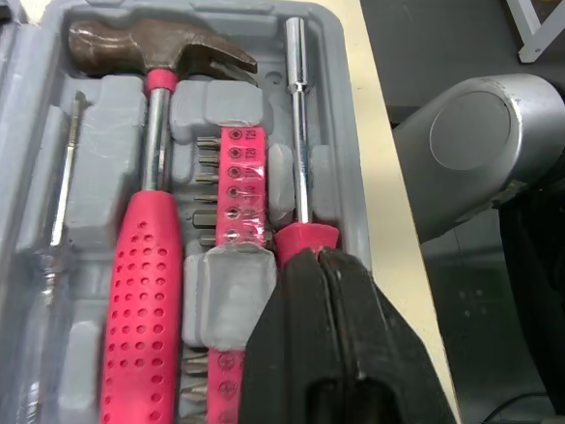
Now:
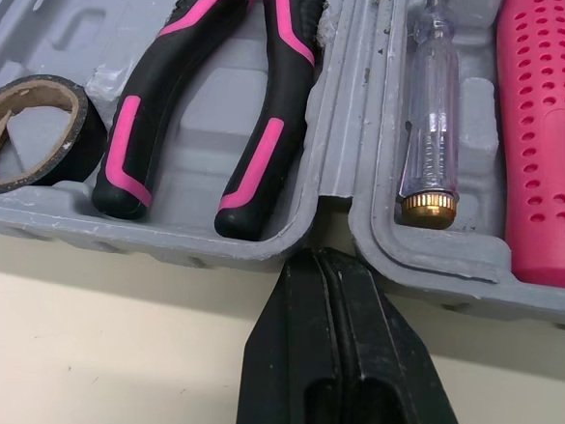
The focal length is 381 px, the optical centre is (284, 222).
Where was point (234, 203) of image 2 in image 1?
out of view
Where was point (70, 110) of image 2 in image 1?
out of view
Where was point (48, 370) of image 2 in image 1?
out of view
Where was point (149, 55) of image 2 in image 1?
out of view
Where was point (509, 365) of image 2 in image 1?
out of view
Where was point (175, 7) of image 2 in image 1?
out of view
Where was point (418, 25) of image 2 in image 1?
[26, 270]
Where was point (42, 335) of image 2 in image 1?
out of view
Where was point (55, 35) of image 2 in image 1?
out of view
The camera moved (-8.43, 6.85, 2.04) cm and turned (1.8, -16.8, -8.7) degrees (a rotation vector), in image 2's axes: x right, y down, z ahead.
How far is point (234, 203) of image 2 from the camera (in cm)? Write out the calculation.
Match in image 1: out of view, so can't triangulate
Depth by eye ≈ 8.7 cm
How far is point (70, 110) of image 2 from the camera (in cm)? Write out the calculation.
Match in image 1: out of view, so can't triangulate
Depth by eye ≈ 12.0 cm
